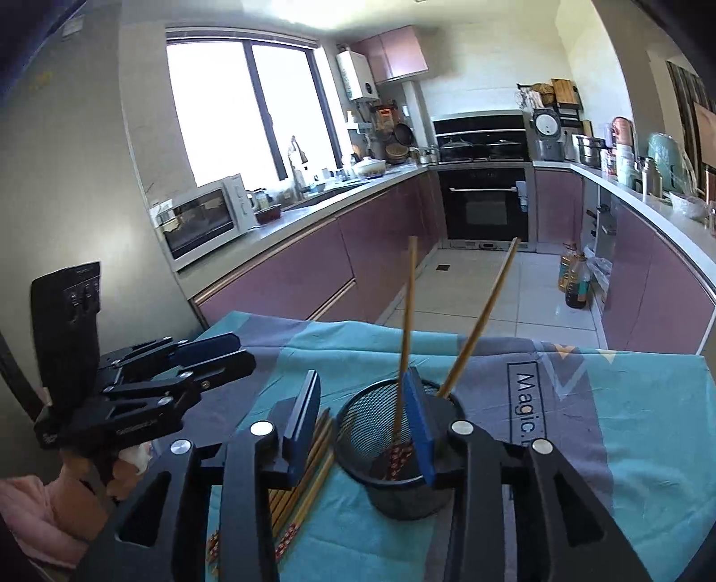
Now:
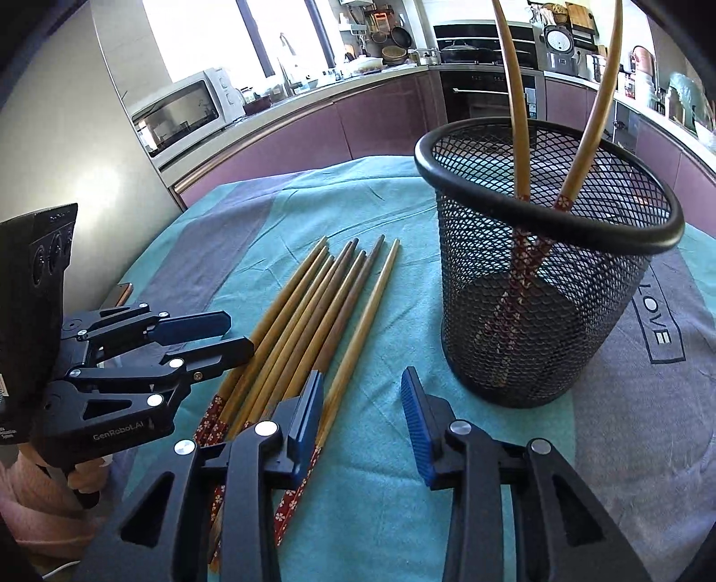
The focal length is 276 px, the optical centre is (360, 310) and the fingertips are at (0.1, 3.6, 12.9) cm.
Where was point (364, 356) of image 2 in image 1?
[325, 485]
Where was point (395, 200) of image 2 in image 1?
[358, 375]
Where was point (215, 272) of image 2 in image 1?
[234, 409]
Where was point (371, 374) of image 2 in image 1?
[328, 495]
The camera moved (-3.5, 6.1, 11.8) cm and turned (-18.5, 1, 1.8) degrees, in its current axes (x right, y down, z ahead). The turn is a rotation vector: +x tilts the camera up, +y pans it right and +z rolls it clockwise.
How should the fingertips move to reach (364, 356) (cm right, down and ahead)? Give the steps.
In image 1: (325, 485)
Lens distortion: too large to triangulate
Estimated depth ≈ 13.3 cm
Right of the camera = (x - centre x) · depth / focal length = (364 - 360) · 13.3 / 276 = 0.2 cm
Down from the camera = (y - centre y) · depth / focal length = (356 - 310) · 13.3 / 276 = 2.2 cm
From the fingertips = (right, down, depth) - fingertips = (0.2, 2.2, 13.3) - (0.1, 3.6, 12.9) = (0.1, -1.4, 0.4) cm
Would the fingertips close on that exact spot? maybe
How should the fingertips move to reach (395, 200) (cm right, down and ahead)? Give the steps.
In image 1: (358, 375)
Lens distortion: too large to triangulate
Estimated depth ≈ 21.0 cm
Right of the camera ≈ 2.9 cm
Down from the camera ≈ -8.9 cm
From the fingertips = (right, down, depth) - fingertips = (2.9, -8.9, 21.0) - (0.1, 3.6, 12.9) = (2.8, -12.5, 8.1) cm
Would the fingertips close on that exact spot? no
